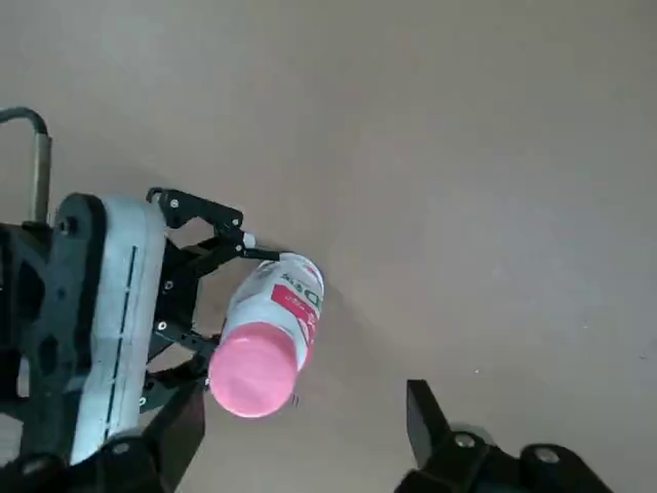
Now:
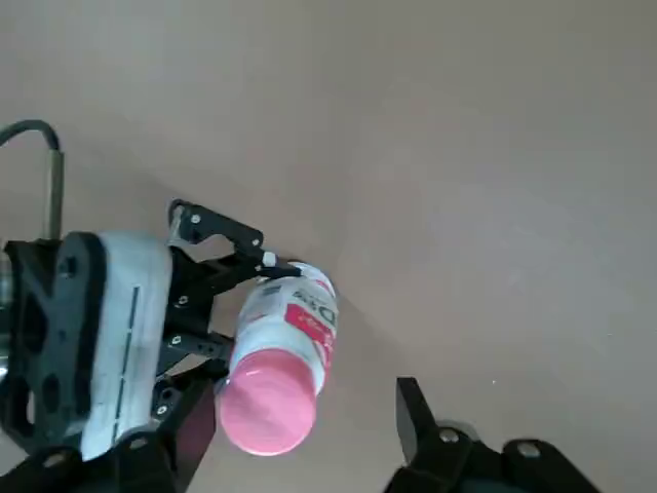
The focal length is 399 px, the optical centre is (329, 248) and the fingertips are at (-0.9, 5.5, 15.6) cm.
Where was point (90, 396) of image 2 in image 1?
[91, 351]
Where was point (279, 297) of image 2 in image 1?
[267, 279]
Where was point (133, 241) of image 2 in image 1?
[132, 202]
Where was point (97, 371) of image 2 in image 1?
[96, 328]
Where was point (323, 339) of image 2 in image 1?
[307, 318]
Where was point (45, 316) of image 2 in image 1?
[42, 281]
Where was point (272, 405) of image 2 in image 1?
[257, 370]
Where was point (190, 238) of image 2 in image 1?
[171, 223]
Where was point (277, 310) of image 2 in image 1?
[265, 290]
